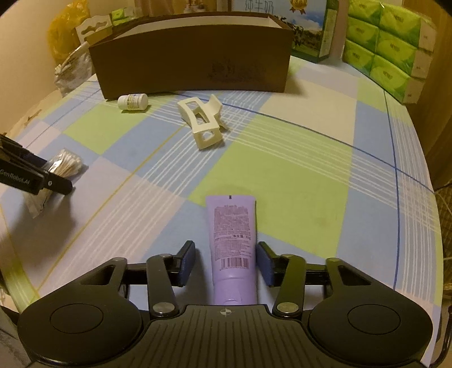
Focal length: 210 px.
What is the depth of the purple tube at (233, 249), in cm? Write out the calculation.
True span ≈ 3.0 cm
Opposite edges: (210, 250), (255, 249)
Span in the image = √((255 − 210)² + (250 − 249)²) = 45 px
Distance from the camera = focal length × true span ÷ span in the image = 210 × 3.0 ÷ 45 = 14.0 cm
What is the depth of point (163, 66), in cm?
28.7
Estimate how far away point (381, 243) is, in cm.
16.6
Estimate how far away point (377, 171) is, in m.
0.222
